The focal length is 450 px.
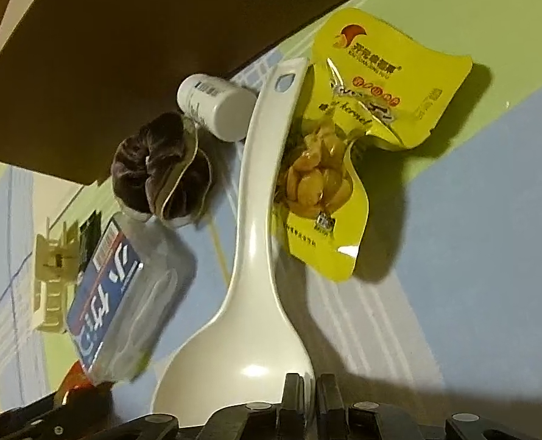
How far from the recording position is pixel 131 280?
217 millimetres

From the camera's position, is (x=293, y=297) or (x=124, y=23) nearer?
(x=293, y=297)

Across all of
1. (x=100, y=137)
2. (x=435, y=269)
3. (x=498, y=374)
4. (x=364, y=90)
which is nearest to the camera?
(x=498, y=374)

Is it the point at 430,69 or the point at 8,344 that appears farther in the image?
the point at 8,344

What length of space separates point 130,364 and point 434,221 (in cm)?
17.8

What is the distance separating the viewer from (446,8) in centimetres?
17.3

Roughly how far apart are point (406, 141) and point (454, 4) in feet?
0.244

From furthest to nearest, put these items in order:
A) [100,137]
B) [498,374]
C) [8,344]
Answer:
1. [8,344]
2. [100,137]
3. [498,374]

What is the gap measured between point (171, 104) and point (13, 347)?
0.303 metres

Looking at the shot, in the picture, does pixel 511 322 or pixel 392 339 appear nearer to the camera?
pixel 511 322

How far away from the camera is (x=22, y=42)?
0.192 m

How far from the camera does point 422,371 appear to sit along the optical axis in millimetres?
143

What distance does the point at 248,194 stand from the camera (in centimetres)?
18.0

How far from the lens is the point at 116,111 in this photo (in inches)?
10.29

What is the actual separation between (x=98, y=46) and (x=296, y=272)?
0.500 feet

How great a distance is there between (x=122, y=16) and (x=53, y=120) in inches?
3.53

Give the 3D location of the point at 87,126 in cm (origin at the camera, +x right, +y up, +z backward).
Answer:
(-11.5, 6.1, -26.8)

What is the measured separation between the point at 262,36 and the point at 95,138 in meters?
0.128

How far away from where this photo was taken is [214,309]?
0.216 metres

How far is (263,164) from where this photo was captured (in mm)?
181

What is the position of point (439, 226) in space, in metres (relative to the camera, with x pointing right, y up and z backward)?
(0.059, -0.001, -0.153)

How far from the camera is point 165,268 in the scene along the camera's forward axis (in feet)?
0.734

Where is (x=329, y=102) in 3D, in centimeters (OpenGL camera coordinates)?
(2.4, 5.0, -18.8)
